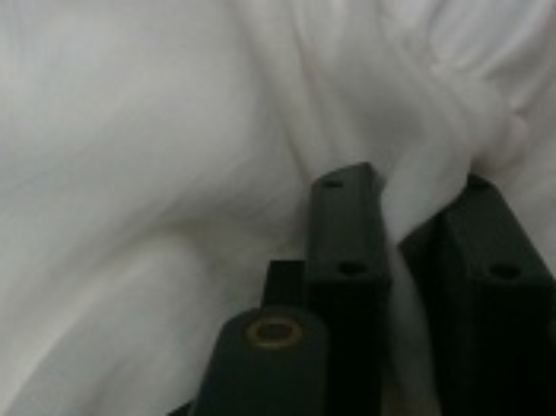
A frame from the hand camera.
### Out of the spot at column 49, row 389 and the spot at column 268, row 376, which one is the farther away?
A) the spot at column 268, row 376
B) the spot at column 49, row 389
B

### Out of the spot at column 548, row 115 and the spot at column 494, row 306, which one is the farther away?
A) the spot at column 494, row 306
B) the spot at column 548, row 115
B

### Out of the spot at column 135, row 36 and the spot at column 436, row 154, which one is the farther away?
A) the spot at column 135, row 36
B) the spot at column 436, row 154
A

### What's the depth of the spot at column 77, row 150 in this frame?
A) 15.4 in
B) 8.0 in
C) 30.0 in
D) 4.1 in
D

